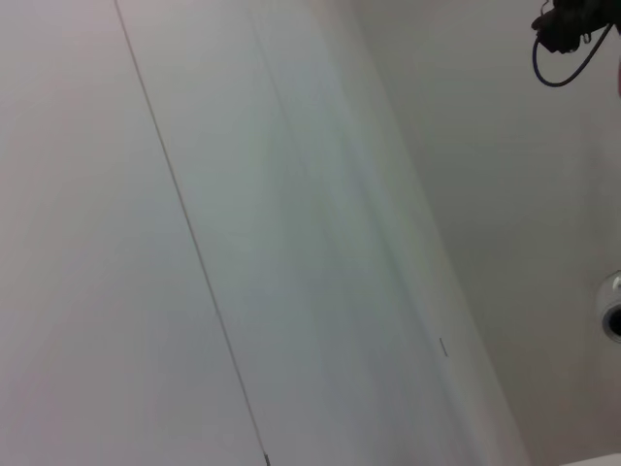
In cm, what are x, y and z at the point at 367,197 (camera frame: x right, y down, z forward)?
(12.7, -7.7, 119.1)

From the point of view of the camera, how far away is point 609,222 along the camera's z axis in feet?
4.407

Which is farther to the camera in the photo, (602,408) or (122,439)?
(602,408)

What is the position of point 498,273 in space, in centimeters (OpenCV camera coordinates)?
(47.0, 9.1, 143.9)

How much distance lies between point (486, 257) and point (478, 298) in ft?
0.336

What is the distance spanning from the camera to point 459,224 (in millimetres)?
1475

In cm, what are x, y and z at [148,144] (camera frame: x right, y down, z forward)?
(-17.4, -10.3, 66.7)

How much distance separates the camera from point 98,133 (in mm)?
604

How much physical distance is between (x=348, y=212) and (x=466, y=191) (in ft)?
1.642

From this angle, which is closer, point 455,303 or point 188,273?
point 188,273

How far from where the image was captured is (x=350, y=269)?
0.999 meters

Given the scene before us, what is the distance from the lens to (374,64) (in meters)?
1.561

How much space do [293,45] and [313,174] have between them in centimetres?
30.7

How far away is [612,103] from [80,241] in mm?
1241

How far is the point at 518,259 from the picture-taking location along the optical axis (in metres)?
1.420

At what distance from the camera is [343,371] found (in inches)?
33.62

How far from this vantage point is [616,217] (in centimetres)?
133.8

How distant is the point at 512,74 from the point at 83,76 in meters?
1.109

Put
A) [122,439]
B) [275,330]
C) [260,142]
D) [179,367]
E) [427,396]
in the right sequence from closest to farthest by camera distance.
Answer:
1. [122,439]
2. [179,367]
3. [275,330]
4. [260,142]
5. [427,396]

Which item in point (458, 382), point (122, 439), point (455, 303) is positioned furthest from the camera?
point (455, 303)

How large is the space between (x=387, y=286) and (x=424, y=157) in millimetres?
520

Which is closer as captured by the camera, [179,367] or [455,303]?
[179,367]

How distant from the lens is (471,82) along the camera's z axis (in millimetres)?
1462
